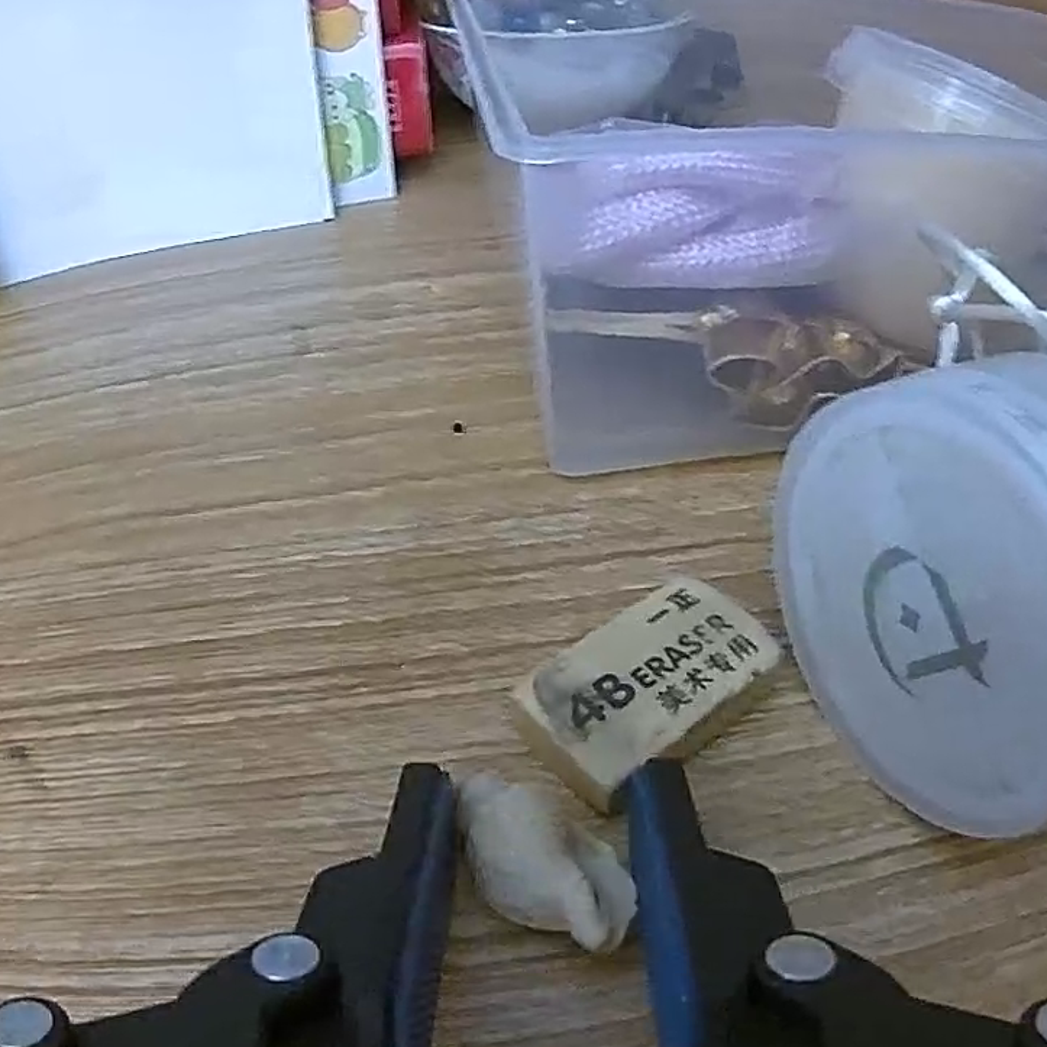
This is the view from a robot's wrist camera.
Query: After a horizontal flip of the picture, would the eraser at (672, 671) sit further to the left or right than the white round lid at (962, 553)?
(1) right (2) left
Result: (1) right
Query: Going left to right through the image, is the white round lid at (962, 553) the first of the eraser at (672, 671) and the white round lid at (962, 553) you would count?
(1) no (2) yes
Result: (1) no
